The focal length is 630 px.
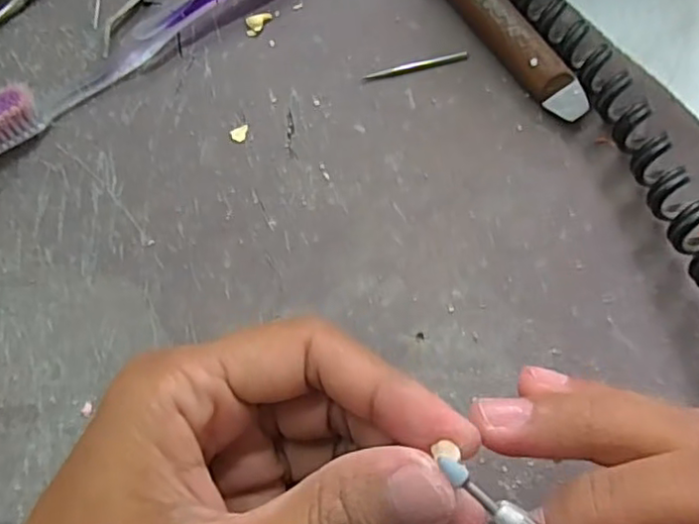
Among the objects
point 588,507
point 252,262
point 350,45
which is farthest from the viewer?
point 350,45

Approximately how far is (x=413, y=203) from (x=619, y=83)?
0.083m

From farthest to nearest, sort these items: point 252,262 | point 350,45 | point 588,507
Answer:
point 350,45
point 252,262
point 588,507

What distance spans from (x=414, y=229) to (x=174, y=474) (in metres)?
0.118

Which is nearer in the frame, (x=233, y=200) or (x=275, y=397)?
(x=275, y=397)

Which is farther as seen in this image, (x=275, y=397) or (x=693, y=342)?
(x=693, y=342)

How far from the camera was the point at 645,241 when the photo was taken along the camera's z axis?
231 millimetres

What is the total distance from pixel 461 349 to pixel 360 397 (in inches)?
2.86

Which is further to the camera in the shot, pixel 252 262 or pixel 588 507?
pixel 252 262

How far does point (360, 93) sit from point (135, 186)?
0.092 meters

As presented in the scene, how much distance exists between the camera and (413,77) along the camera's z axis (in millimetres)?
242

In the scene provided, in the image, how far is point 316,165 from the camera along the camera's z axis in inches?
9.00

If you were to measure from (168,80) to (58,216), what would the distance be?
0.216ft

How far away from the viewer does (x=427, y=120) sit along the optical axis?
9.33 inches

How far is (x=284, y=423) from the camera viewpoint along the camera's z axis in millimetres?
171

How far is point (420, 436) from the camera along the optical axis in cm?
14.6

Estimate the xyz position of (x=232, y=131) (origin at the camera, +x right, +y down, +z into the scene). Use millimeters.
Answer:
(-44, -49, 228)

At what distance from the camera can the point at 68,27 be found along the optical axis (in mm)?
235

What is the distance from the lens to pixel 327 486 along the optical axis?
0.465 feet

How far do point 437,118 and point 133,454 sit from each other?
0.159 metres

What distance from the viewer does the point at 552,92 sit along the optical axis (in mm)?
235

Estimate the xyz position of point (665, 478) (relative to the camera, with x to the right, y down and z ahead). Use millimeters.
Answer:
(62, 42, 134)

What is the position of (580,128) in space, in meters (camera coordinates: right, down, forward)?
(0.086, -0.051, 0.241)
